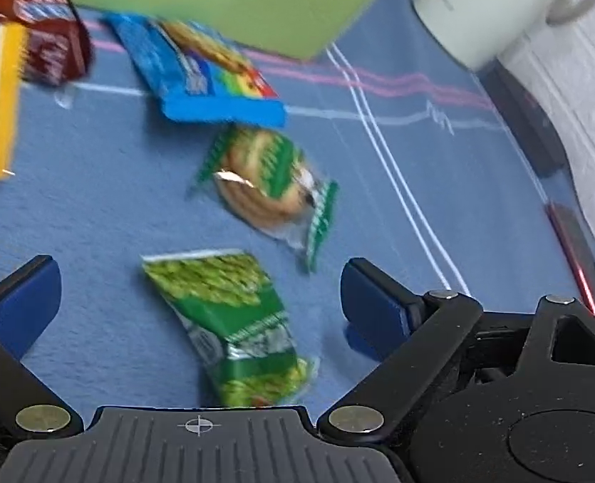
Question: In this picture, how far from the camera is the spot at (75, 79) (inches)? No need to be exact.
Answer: 8 inches

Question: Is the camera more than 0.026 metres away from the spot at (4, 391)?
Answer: yes

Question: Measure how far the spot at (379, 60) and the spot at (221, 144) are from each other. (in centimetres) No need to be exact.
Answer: 26 centimetres

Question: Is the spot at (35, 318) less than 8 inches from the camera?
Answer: yes

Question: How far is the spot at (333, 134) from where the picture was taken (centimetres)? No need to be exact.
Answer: 34 centimetres

